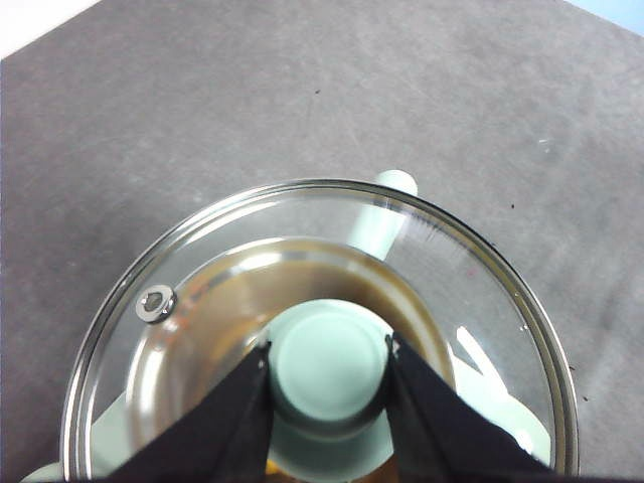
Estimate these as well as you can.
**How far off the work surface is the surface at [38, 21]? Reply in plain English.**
Its height is 19 millimeters.

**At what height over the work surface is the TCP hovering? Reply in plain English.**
The tips are 243 millimeters up.

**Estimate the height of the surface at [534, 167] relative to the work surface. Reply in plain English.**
It's 0 millimeters up.

